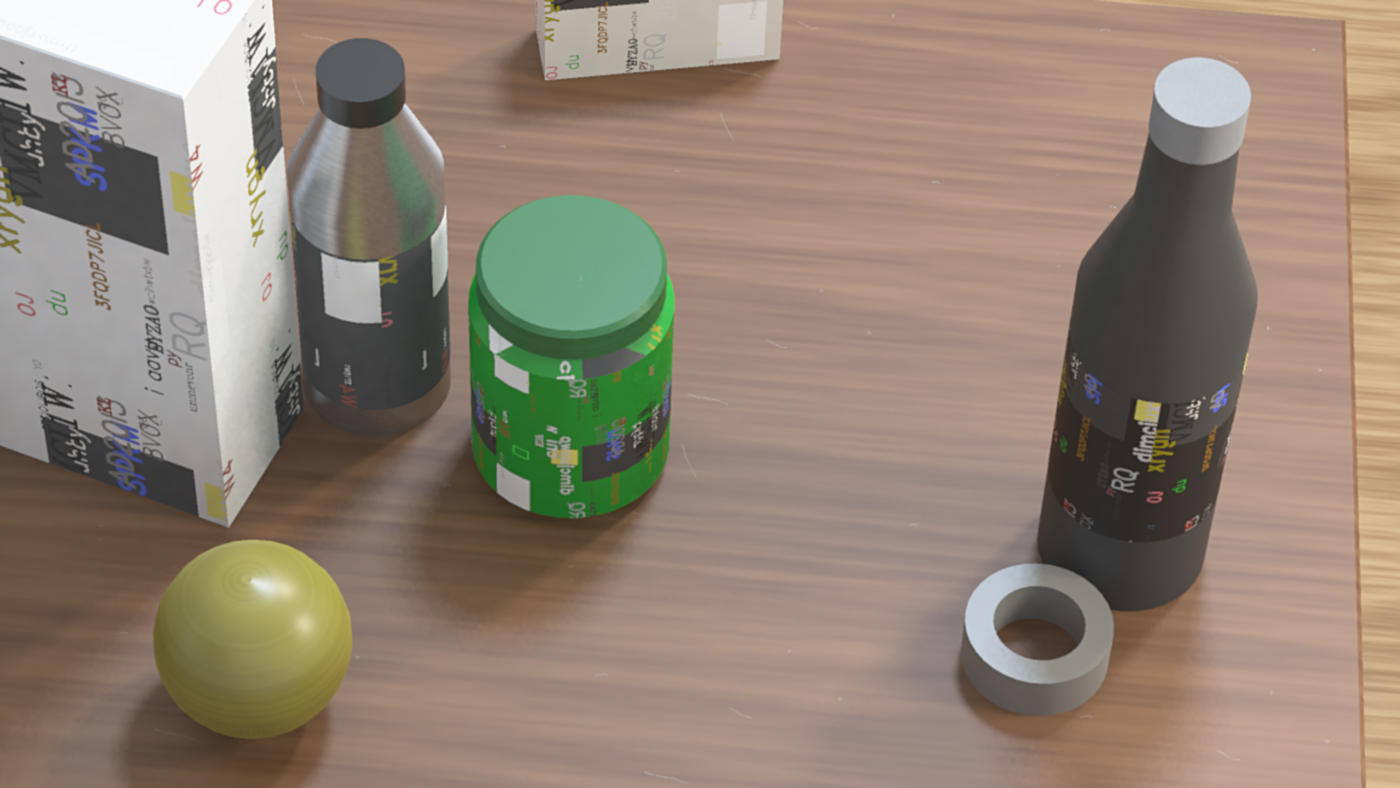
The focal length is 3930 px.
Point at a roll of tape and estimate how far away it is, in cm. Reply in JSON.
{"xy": [1026, 675], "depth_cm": 133.9}
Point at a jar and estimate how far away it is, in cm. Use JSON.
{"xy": [571, 356], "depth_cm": 133.0}
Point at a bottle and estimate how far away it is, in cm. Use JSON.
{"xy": [369, 248], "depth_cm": 134.4}
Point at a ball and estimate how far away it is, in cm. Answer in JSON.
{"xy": [252, 639], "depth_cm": 128.9}
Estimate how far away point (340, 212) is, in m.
1.33
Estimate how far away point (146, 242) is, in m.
1.29
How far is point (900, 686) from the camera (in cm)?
135.8
